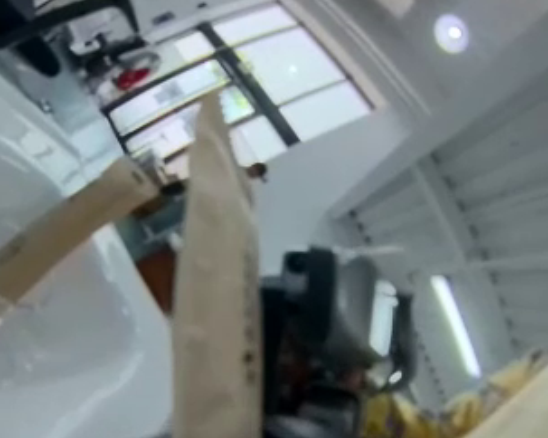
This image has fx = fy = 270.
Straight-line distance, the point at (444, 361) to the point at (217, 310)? 4.20 meters
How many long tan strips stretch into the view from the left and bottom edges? Two strips
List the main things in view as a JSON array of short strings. ["window with dark frame", "long tan strips", "glossy white surface", "dark and silver machine-like object", "ceiling lights", "white ceiling", "yellow patterned item"]
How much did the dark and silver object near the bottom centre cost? The photo can't tell us what it cost.
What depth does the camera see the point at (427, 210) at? 2.52 meters
